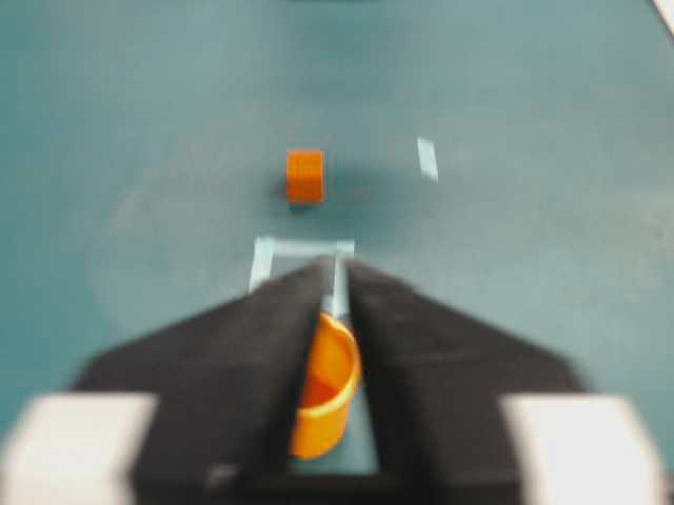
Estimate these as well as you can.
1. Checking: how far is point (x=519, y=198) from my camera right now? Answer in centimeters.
~48.4 cm
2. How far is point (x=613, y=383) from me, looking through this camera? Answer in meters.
~0.375 m
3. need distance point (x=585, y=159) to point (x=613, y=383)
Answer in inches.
~8.1 in
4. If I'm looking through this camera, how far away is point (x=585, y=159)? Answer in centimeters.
~51.6 cm
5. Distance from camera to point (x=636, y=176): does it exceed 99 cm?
no
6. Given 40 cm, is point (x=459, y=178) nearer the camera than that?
no
